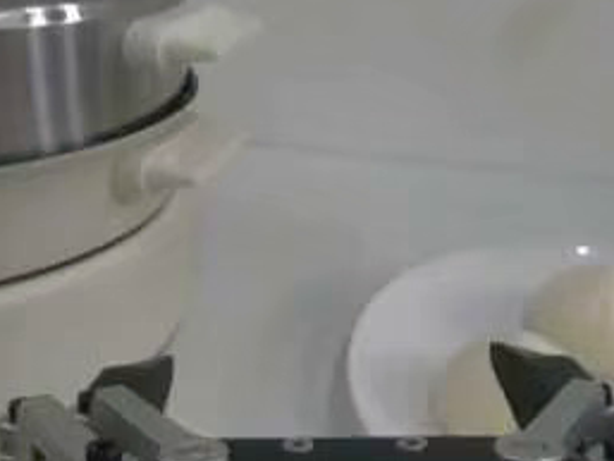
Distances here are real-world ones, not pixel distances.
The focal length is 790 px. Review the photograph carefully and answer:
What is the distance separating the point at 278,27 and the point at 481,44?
19.5 centimetres

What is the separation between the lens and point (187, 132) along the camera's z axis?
396 mm

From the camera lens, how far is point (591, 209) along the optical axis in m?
0.687

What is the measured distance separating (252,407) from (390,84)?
42.6 centimetres

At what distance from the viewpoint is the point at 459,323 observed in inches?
19.32

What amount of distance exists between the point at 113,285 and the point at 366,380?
0.461ft

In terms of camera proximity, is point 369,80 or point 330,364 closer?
point 330,364

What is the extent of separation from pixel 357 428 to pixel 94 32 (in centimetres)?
23.6

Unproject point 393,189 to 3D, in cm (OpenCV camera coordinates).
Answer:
(7.6, -3.7, 69.9)

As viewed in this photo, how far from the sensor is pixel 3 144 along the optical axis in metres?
0.320

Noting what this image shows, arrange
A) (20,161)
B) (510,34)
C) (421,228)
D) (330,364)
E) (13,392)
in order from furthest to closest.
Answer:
(510,34) → (421,228) → (330,364) → (13,392) → (20,161)

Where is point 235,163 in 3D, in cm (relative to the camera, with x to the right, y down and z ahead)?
(-6.7, -6.3, 73.9)

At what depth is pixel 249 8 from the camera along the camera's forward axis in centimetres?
75.4

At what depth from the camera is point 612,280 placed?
0.474 m

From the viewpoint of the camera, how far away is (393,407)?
16.07 inches

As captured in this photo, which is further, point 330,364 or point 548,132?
point 548,132

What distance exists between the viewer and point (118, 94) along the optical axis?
0.351 metres

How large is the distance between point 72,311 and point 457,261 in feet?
0.878

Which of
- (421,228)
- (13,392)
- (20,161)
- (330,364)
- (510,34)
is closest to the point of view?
(20,161)

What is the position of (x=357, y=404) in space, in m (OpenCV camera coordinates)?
(0.025, 0.086, 0.397)

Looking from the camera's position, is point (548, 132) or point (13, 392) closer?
point (13, 392)

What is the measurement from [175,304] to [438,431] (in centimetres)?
16.1

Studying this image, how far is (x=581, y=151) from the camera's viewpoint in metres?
0.759
